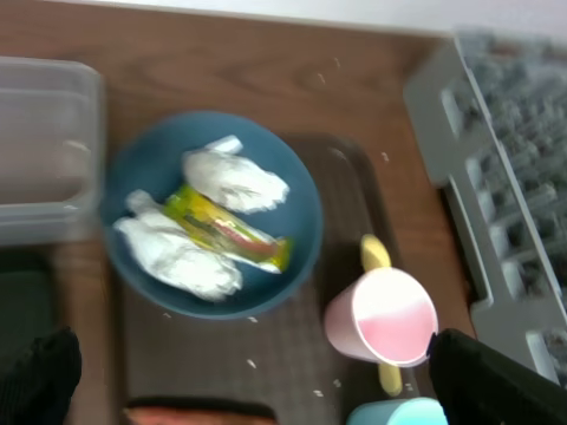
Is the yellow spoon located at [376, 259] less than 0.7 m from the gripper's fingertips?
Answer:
yep
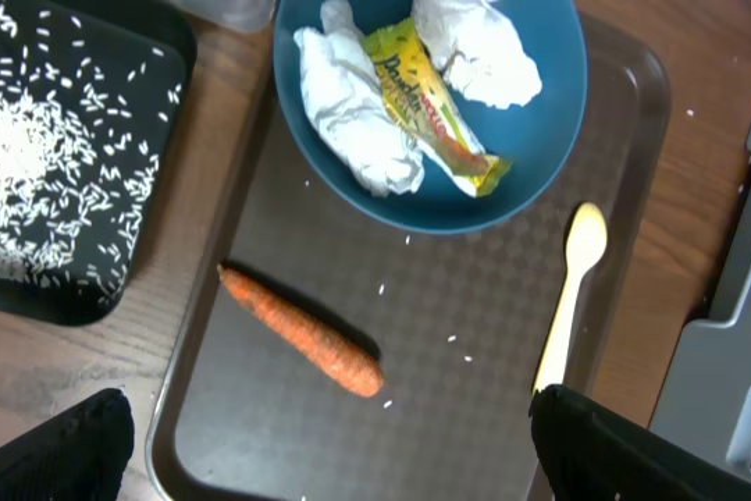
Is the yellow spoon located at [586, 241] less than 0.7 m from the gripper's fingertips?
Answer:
yep
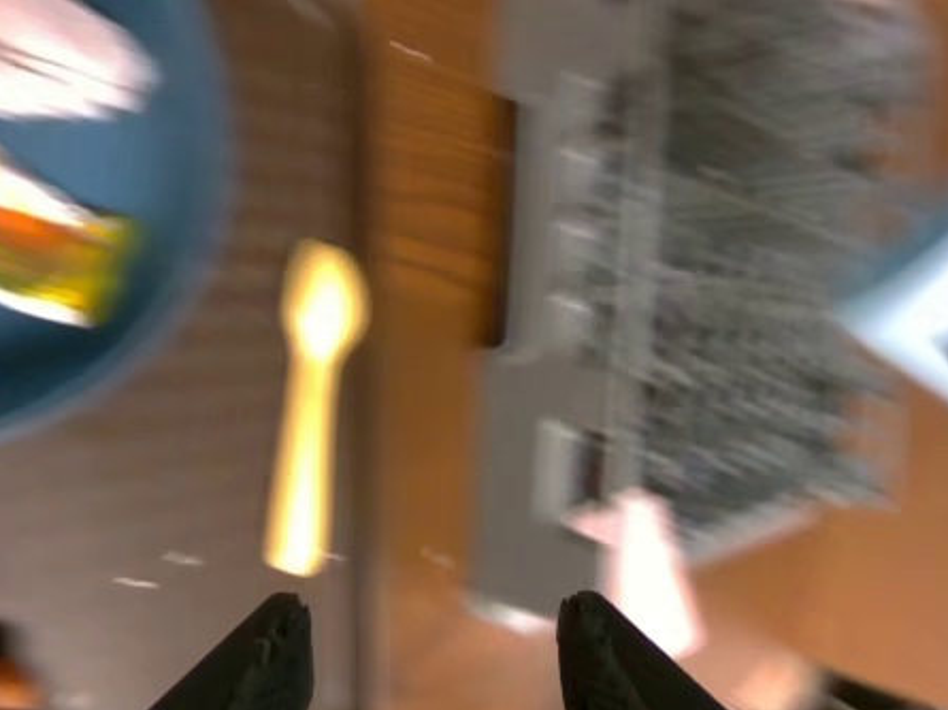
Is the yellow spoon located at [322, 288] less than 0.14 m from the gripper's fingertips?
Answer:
nope
